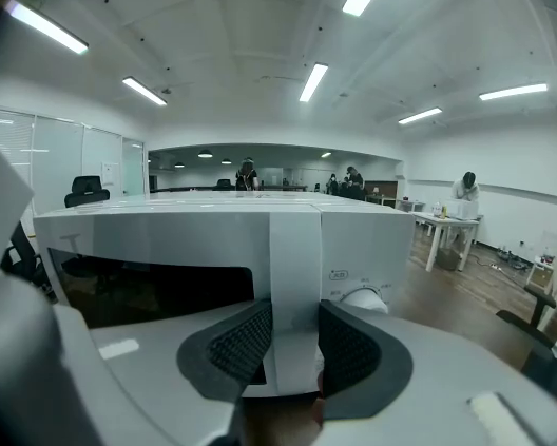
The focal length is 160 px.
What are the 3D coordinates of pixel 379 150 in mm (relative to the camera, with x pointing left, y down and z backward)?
(-3101, -2326, -4162)

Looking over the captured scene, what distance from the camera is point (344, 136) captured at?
13.388ft

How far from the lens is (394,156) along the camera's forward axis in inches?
165.03

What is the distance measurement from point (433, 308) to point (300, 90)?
4720 mm

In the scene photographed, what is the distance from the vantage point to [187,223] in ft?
0.345

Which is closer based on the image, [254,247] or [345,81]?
[254,247]

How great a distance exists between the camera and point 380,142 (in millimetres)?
4093

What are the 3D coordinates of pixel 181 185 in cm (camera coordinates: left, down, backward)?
(367.6, -143.0, -561.7)

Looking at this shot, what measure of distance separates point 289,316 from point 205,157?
6335 mm

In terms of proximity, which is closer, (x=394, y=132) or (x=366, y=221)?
(x=366, y=221)

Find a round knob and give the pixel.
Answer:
(366,301)

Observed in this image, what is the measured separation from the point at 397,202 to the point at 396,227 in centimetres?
580.4

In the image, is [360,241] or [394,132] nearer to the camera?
[360,241]

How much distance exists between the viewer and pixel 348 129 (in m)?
4.005

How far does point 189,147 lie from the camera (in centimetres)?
407.0

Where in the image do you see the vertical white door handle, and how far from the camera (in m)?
(295, 267), 0.101 m

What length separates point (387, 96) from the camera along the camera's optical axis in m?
2.732

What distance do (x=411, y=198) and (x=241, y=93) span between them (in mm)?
5964

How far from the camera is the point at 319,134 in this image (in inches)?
160.26
